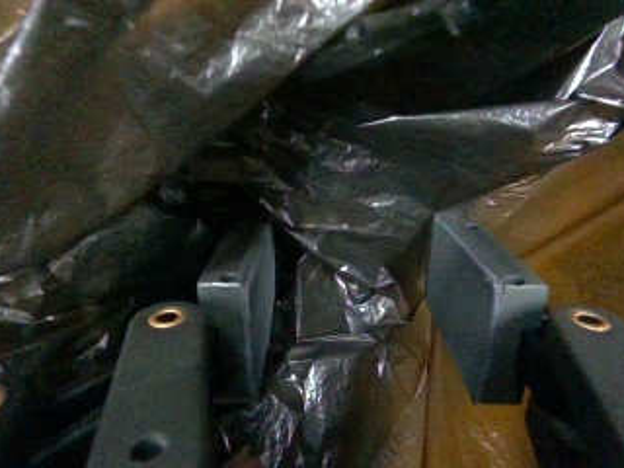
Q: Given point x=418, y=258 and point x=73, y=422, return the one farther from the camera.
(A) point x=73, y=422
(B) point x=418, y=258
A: (B)
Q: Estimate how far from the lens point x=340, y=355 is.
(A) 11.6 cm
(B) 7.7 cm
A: (A)
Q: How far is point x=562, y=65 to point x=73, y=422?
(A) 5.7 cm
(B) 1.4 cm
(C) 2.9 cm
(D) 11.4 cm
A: (D)
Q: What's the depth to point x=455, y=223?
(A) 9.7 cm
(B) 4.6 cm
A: (A)
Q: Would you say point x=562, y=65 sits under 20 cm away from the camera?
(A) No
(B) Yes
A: (B)
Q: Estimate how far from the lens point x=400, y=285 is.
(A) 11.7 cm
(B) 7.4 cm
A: (A)
